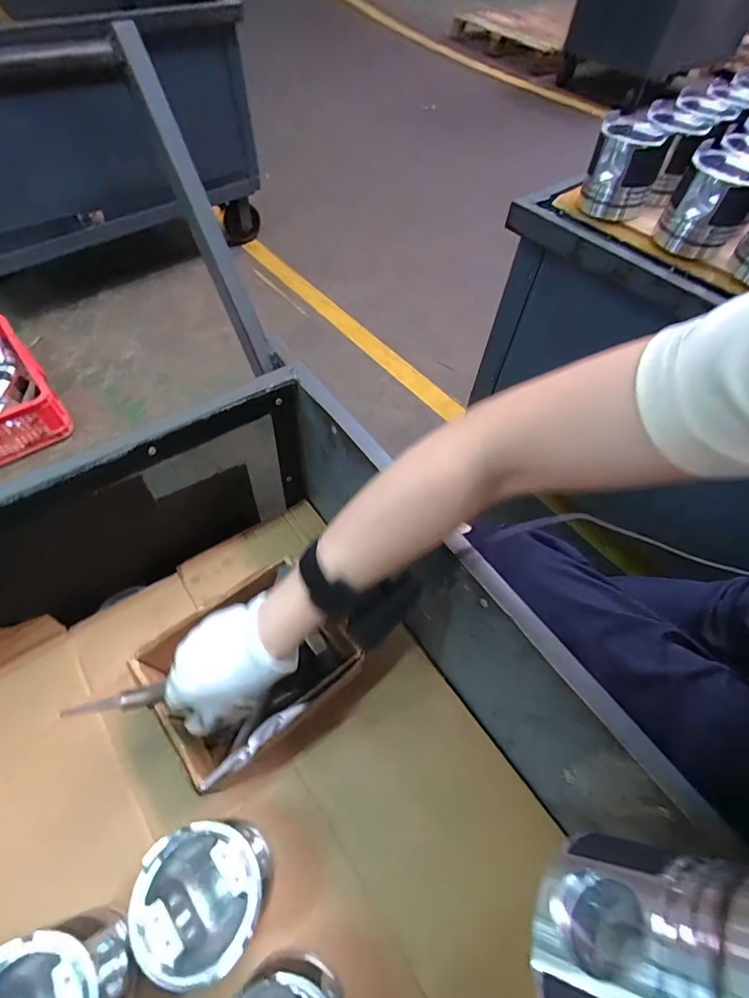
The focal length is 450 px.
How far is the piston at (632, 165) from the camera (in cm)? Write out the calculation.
Opposite edges: (645, 110), (609, 221)
Actual size: about 17.6 cm
Size in pixels = sqrt((645 - 609)^2 + (221 - 110)^2) = 117 px
Depth = focal length * actual size / size in pixels = 450 * 17.6 / 117 = 67.7 cm
